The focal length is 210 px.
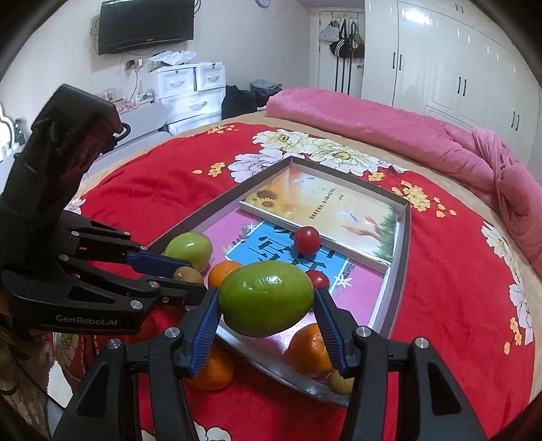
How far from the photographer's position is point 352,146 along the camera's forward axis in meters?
0.53

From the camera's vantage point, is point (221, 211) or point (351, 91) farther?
point (351, 91)

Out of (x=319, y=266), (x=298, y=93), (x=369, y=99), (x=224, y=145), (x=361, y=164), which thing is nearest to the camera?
(x=319, y=266)

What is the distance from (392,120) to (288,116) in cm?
38.6

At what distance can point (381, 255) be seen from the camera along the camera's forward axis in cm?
20.8

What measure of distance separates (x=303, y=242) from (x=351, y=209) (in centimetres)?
11.5

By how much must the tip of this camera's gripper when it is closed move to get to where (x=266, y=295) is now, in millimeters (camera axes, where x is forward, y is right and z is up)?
(-27, -2, 7)

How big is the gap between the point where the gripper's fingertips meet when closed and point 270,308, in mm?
27

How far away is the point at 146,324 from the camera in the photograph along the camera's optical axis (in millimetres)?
146

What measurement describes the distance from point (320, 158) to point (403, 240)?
25.6cm

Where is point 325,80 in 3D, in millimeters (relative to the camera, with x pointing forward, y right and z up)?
(2517, 889, 2477)

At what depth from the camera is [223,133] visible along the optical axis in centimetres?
51.5

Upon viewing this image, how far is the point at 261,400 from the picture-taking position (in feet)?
0.40

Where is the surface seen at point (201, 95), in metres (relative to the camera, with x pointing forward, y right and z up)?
(1.182, -0.483, 1.016)

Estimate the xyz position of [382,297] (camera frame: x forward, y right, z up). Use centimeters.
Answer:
(18.3, 11.6, -6.1)

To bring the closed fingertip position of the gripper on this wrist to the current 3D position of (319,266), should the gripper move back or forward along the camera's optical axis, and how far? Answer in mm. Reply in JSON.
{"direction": "forward", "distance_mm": 83}

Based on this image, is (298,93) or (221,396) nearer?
(221,396)

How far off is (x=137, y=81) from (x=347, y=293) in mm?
1688

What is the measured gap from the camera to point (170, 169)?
0.36 m

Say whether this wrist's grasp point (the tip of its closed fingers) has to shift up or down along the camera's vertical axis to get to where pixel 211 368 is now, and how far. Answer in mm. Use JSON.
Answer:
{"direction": "down", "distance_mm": 53}

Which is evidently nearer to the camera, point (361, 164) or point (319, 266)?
point (319, 266)

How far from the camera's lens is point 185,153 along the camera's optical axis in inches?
16.37

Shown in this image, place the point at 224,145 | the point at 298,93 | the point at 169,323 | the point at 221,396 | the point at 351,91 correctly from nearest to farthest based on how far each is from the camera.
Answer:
the point at 221,396 → the point at 169,323 → the point at 224,145 → the point at 298,93 → the point at 351,91

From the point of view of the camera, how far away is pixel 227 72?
155.9 centimetres

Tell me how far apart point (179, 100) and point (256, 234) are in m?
1.37

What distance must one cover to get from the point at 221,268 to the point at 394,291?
16.3 cm

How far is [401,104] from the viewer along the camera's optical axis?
1.66m
